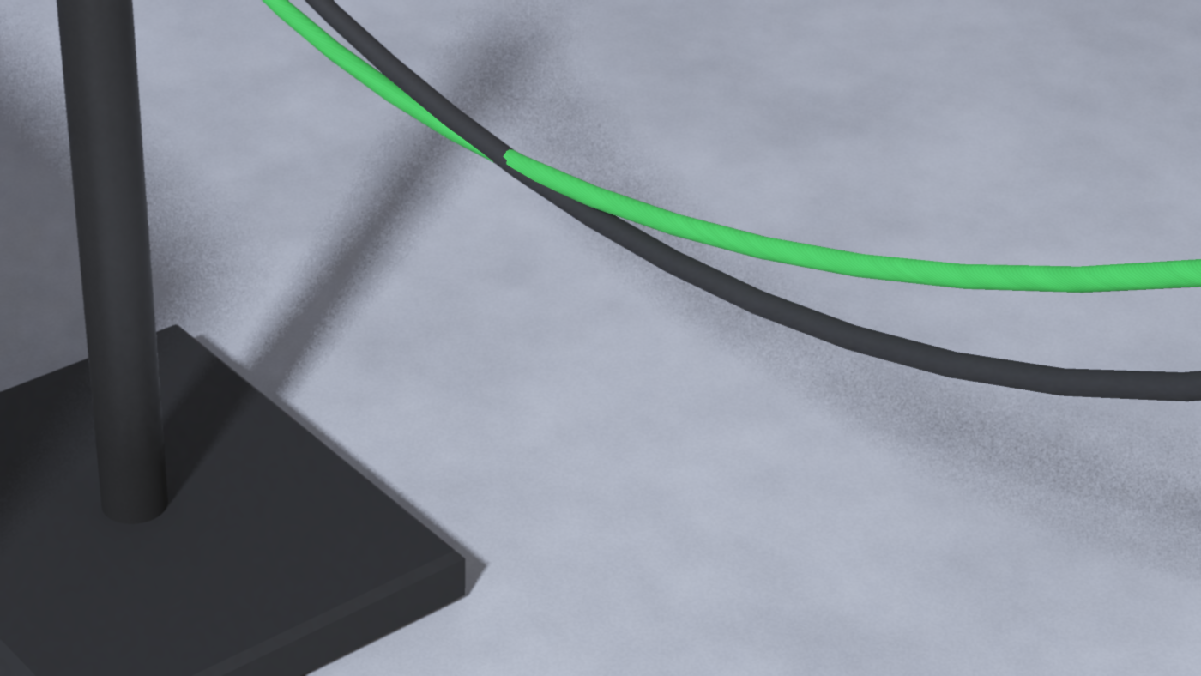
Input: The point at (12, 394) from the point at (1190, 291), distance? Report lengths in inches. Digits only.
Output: 13.1
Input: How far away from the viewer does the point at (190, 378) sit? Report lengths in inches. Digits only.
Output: 25.4
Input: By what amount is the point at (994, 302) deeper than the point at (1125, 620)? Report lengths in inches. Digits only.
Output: 4.6
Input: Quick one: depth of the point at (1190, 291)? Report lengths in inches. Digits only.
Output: 28.7
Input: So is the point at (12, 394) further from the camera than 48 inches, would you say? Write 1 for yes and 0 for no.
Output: 0
